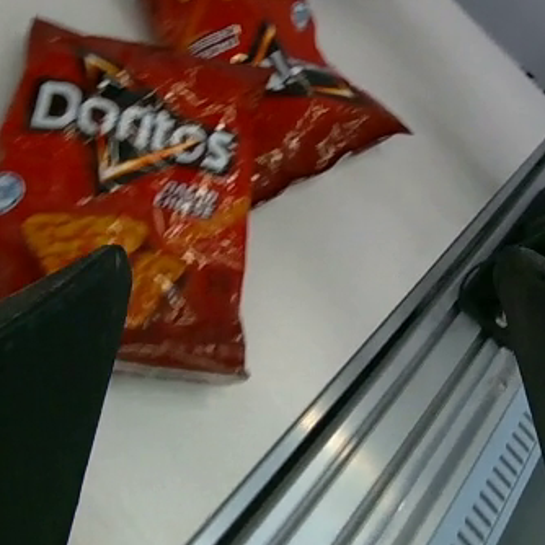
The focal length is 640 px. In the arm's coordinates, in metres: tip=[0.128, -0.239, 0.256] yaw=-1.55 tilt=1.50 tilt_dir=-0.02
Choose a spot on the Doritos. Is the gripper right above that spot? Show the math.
Doritos: at (119, 188)
Spot straight below the gripper: (103, 469)
Error right in the picture ≈ -0.028 m (measured parallel to the ground, though from here the point appears right of the landing spot)
Error up in the picture ≈ 0.143 m
Picture right, in the arm's axes = (cos(yaw), sin(yaw)) = (cos(-1.55), sin(-1.55)) = (0.021, -1.000)
Picture up, in the arm's axes = (-sin(yaw), cos(yaw)) = (1.000, 0.021)
Move = error right × picture right + error up × picture up = -0.028 × (0.021, -1.000) + 0.143 × (1.000, 0.021) = (0.142, 0.031) m
Target = tip + move = (0.128, -0.239) + (0.142, 0.031) = (0.270, -0.208) m
Distance to move = √(0.142² + 0.031²) = 0.145 m
Lined up (within 0.02 m)? 0.145 ≥ 0.02, so no
